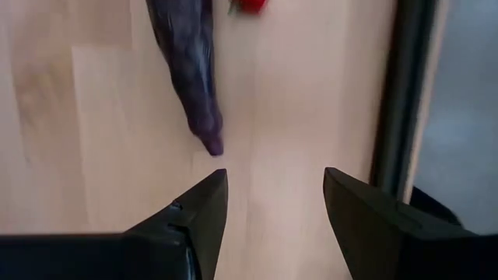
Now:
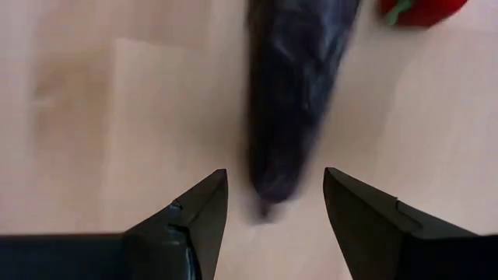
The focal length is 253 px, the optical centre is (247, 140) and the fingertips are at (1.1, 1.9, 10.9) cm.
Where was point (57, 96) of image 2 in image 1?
[36, 98]
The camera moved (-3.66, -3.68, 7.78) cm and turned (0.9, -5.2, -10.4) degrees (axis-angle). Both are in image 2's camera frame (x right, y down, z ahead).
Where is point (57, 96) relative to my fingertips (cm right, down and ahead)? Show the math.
Match in image 1: (36, 98)
Lens distortion: small
Without the rotation = (36, 98) rotated by (-0.9, 5.2, 10.4) degrees = (82, 72)
Parallax in x = 82 − 57 = 25 px
Pixels from centre = 82 − 247 = -165 px
Depth = (focal length × move right − pixels from centre × move ahead) ÷ parallax = (253 × (-3.66) − (-165) × 7.78) ÷ 25 = (-925.98 − (-1283.7)) ÷ 25 = 357.72 ÷ 25 = 14.3 cm
Right of the camera = (x − centre x) × depth ÷ focal length = (57 − 247) × 14.3 ÷ 253 = -10.7 cm
Down from the camera = (y − centre y) × depth ÷ focal length = (96 − 140) × 14.3 ÷ 253 = -2.5 cm
From the fingertips = (right, down, depth) − fingertips = (-10.7, -2.5, 14.3) − (1.1, 1.9, 10.9) = (-11.8, -4.4, 3.4) cm
Between the fingers? no
